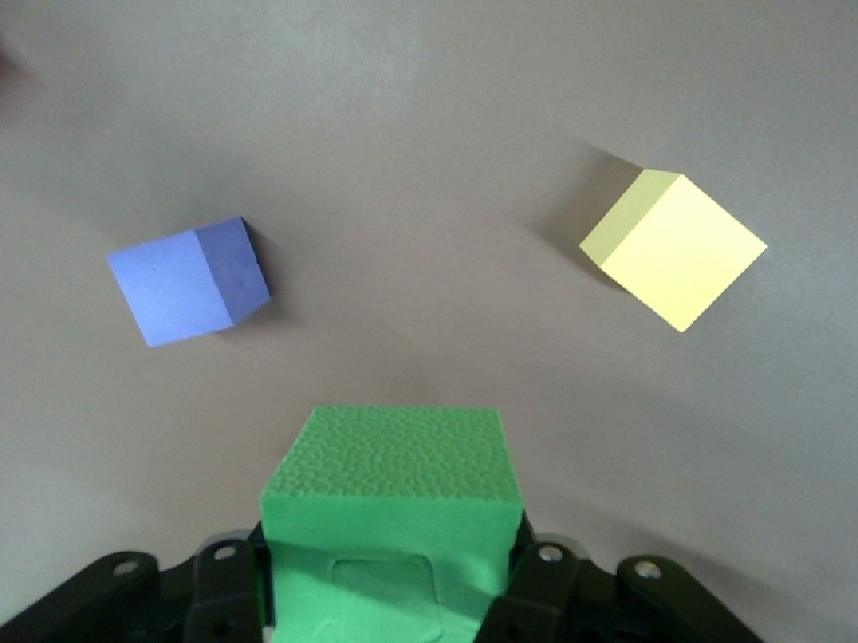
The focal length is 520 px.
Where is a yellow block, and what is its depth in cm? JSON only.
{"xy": [672, 247], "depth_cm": 26.8}
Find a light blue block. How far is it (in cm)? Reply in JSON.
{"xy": [195, 281], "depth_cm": 30.2}
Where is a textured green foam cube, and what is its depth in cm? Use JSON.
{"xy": [392, 503], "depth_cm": 11.4}
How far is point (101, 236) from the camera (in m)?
0.36
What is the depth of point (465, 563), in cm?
11.8
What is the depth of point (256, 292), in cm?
34.6
